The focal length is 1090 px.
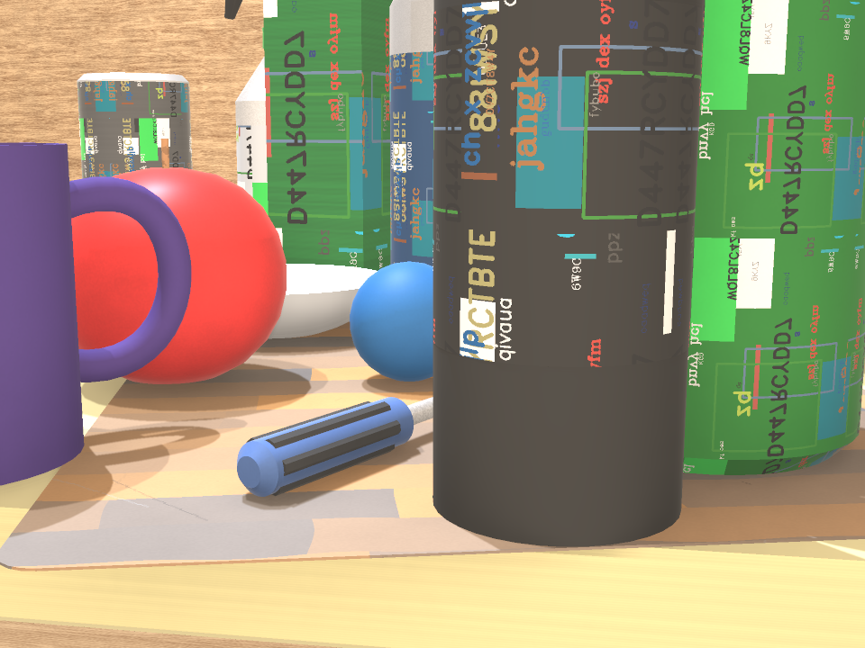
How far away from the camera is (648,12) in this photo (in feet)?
0.72

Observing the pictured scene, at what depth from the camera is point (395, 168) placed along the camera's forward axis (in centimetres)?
44.7

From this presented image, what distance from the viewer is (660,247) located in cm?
23.1

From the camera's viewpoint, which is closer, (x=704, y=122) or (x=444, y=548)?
(x=444, y=548)

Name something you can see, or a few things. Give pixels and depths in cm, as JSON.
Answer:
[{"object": "mug", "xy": [50, 303], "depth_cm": 28.4}]

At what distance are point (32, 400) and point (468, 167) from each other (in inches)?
5.20

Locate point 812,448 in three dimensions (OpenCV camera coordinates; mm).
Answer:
(99, 32, 284)

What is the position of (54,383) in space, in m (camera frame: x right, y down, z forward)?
(-0.100, 0.016, 0.288)

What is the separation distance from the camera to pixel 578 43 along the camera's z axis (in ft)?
0.71

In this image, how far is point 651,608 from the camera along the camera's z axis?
0.24m

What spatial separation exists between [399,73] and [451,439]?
0.23 metres

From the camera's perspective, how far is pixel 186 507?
26.1cm

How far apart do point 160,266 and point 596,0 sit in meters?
0.17

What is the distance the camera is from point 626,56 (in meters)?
0.22

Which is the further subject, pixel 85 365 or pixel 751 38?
pixel 85 365

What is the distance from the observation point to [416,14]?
1.392ft

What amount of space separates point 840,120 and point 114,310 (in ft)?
0.73
